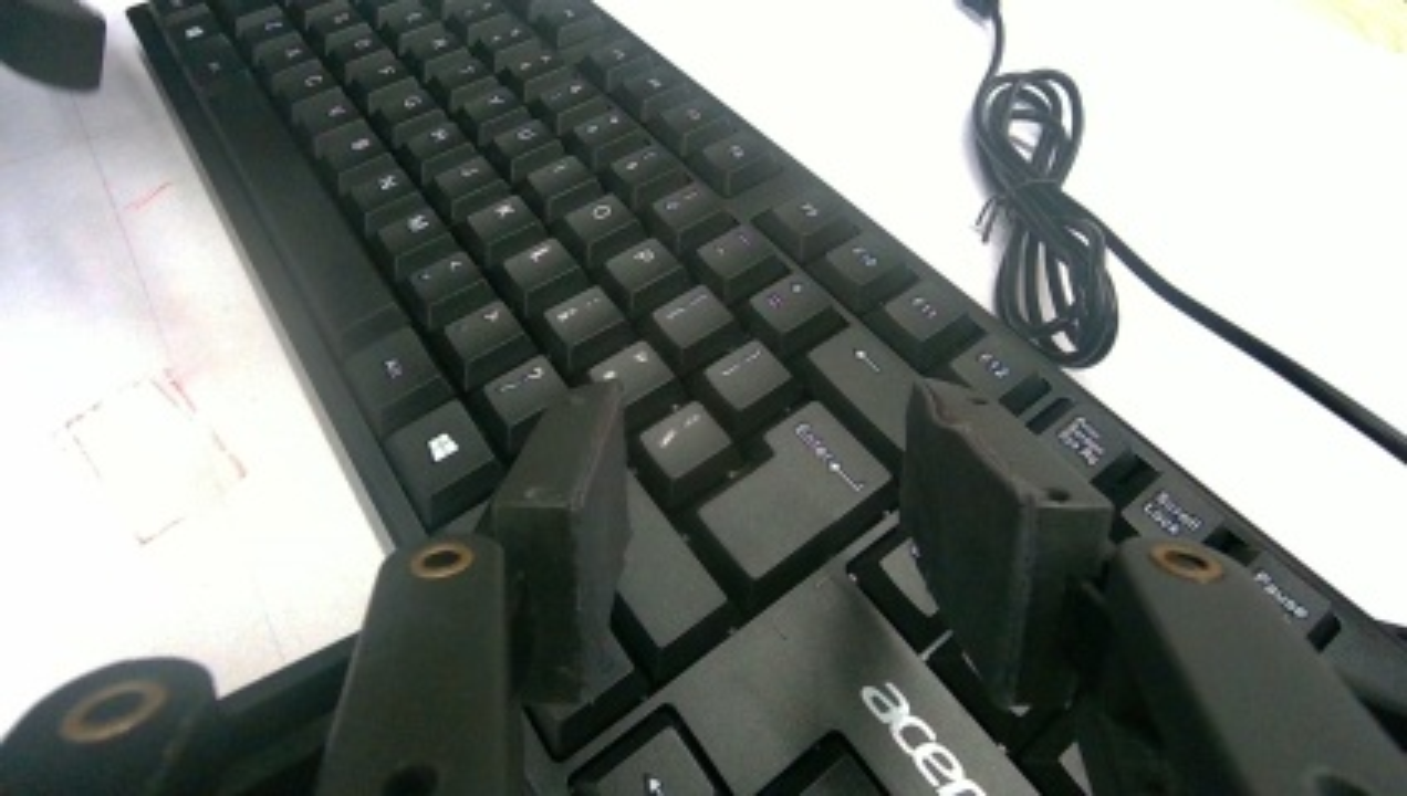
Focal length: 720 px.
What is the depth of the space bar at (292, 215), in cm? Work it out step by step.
Physical size ≈ 1.6 cm
Edge pixels: (269, 230), (325, 196)
Size in pixels = sqrt((325 - 269)^2 + (230 - 196)^2) = 66 px
Distance from the camera = focal length * physical size / size in pixels = 720 * 1.6 / 66 = 17.5 cm
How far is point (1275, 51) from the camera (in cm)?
25.8
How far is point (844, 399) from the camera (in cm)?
14.3
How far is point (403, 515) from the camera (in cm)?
13.5
